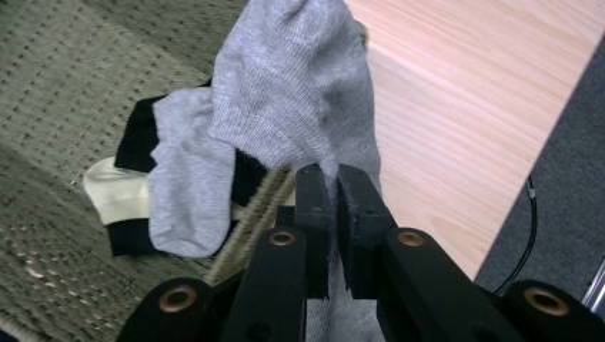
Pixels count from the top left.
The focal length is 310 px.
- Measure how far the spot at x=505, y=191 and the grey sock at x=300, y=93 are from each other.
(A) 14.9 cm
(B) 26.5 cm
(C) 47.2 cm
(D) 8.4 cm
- B
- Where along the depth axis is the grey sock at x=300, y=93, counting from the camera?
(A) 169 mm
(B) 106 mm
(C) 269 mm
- B
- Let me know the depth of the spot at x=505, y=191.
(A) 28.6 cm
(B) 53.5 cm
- A
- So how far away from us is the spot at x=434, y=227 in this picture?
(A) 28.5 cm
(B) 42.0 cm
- A
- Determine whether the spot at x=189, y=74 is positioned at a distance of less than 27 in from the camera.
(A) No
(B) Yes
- B
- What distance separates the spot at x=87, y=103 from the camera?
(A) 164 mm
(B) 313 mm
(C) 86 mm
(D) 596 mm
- B
